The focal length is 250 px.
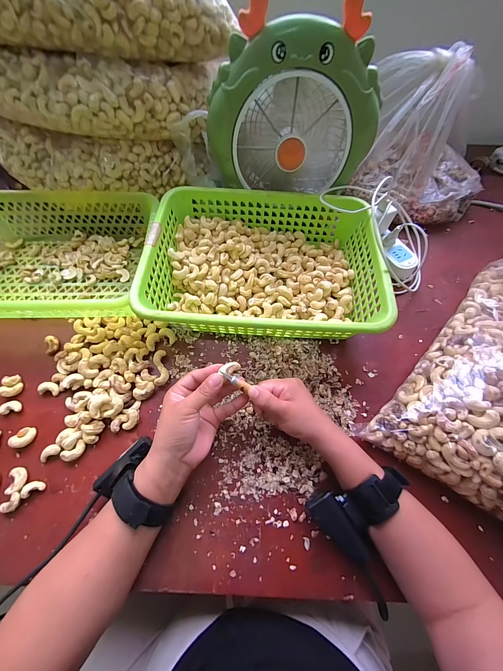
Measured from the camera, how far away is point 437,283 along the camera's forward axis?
1.560 ft

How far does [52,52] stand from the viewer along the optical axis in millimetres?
346

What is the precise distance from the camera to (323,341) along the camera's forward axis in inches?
16.05

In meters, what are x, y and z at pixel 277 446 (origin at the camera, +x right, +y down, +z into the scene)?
(0.035, 0.146, 0.334)

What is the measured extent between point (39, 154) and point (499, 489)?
0.80 metres

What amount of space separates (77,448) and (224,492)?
7.56 inches

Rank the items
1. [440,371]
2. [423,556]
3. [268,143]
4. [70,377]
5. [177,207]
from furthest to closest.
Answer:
[268,143] > [177,207] > [70,377] > [440,371] > [423,556]

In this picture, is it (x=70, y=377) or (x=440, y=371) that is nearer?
(x=440, y=371)

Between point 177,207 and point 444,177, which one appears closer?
point 177,207

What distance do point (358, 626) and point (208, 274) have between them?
0.51 m

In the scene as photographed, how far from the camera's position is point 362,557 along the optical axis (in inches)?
10.27

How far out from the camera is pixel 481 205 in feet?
1.91

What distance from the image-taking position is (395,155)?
512 mm

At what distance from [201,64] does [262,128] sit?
5.25 inches

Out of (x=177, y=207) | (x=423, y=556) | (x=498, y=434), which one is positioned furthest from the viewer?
(x=177, y=207)

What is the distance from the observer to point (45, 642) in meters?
0.21

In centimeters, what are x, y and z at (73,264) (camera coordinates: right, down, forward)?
(-32.1, -12.7, 45.5)

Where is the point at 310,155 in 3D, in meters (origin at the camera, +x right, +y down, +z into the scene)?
(0.115, -0.352, 0.496)

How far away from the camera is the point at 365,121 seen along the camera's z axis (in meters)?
0.38

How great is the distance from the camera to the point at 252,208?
0.45 m

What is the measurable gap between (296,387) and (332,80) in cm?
41.4

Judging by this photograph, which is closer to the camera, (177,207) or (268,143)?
(177,207)

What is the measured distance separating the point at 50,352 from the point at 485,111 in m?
1.65
